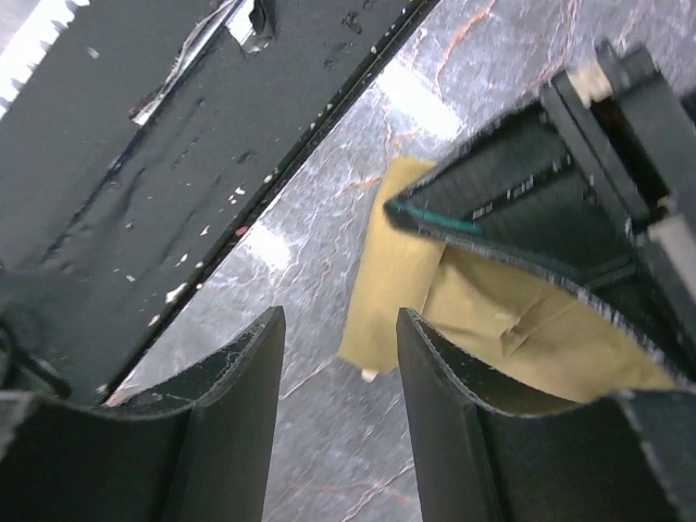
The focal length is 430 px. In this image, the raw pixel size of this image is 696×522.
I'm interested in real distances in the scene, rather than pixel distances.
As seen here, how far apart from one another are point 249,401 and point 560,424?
7.0 cm

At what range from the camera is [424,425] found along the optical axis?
0.101 m

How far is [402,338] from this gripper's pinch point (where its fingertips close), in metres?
0.024

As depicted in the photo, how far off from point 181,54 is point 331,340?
15.0cm

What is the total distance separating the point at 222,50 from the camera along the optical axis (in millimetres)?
194

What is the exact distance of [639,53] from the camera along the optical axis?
3.95 inches

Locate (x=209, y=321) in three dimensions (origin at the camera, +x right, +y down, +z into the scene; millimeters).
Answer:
(-68, 29, 211)

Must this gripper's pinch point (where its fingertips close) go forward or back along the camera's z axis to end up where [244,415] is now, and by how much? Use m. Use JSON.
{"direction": "back", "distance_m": 0.058}

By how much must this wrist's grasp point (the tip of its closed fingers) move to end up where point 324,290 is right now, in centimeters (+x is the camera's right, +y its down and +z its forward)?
(-0.9, -0.7, 6.1)

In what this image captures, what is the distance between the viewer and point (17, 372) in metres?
0.208

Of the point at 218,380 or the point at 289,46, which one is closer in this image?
the point at 218,380

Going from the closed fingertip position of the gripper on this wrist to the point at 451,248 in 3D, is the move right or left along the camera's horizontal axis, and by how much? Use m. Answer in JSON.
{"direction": "right", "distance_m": 0.050}

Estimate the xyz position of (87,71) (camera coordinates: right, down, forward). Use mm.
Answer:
(-117, -86, 191)

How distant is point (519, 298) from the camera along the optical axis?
0.197 meters

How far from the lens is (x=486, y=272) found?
196 millimetres

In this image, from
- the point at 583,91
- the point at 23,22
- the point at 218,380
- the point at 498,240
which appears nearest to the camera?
the point at 218,380

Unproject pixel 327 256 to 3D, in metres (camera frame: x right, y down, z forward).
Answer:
(-0.009, -0.003, 0.208)

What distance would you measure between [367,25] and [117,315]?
0.599 ft

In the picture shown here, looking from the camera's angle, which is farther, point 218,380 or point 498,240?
point 498,240

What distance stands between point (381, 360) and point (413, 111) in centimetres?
11.5

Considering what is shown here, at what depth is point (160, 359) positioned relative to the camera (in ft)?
0.701

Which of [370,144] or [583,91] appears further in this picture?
[370,144]

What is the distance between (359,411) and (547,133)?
15.5cm

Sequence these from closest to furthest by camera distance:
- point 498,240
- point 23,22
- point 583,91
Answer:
point 583,91, point 498,240, point 23,22

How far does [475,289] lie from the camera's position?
0.630ft

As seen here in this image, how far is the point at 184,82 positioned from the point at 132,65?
23 millimetres

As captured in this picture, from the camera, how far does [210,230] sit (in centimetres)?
20.5
